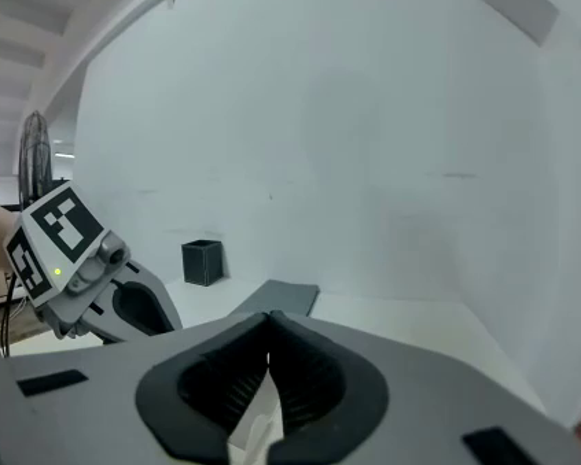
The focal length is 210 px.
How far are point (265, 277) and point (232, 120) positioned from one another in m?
0.511

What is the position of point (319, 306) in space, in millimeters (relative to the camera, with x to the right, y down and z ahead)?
(72, 182, 505)

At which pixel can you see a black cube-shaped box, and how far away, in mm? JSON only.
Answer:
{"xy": [199, 261], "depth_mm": 587}

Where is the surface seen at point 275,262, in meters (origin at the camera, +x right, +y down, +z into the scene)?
(-0.043, 0.089, 0.607)

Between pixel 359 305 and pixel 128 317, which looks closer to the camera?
pixel 128 317

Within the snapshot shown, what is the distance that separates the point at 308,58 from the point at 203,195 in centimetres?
55.2

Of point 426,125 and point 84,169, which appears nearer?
point 426,125

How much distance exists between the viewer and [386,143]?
47.3 centimetres

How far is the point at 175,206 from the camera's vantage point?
2.309ft

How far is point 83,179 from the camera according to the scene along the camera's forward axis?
38.45 inches

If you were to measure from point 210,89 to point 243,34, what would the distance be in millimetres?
240

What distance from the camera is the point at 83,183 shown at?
3.220 ft

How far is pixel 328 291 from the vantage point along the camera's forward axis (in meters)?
0.571

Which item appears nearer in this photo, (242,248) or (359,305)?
(359,305)

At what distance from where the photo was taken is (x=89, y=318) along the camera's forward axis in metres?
0.128

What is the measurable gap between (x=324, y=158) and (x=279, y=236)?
0.819 feet

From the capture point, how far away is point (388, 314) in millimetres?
462

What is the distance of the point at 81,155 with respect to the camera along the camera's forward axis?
3.179 ft
